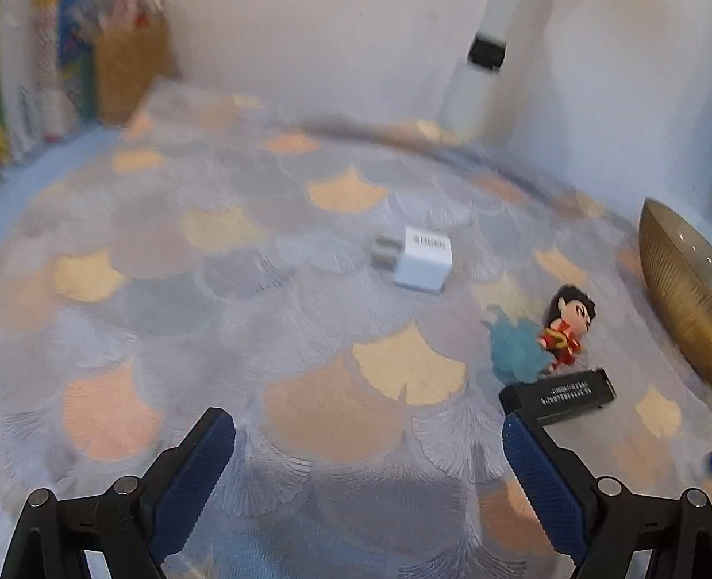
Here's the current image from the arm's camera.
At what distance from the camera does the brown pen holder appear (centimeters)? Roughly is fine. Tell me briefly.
I'd say 27 cm.

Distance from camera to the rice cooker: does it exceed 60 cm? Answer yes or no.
I can't answer that: there isn't a rice cooker in the photo.

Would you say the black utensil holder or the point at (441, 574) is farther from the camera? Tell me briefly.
No black utensil holder in view, so I can't say.

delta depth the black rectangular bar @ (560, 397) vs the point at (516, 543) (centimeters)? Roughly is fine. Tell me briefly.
That's about 4 cm.

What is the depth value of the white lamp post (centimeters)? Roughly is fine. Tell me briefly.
Maybe 23 cm.

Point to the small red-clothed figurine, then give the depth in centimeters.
(566, 332), 18 cm

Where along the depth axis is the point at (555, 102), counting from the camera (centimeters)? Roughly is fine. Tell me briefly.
The camera is 32 cm from the point at (555, 102).

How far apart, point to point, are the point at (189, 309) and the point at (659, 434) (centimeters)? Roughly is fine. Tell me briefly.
30 cm

